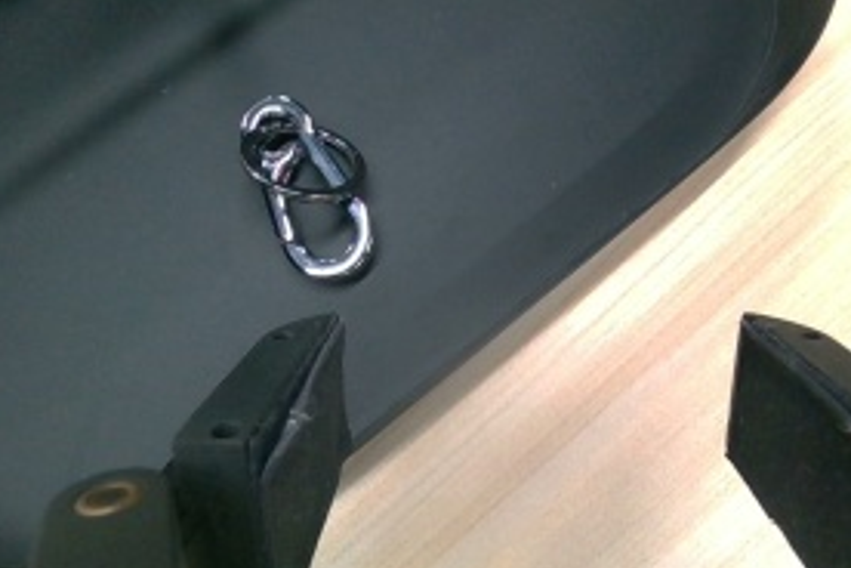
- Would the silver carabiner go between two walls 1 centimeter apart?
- No.
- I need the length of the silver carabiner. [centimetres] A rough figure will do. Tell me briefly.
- The length of the silver carabiner is about 5 centimeters.
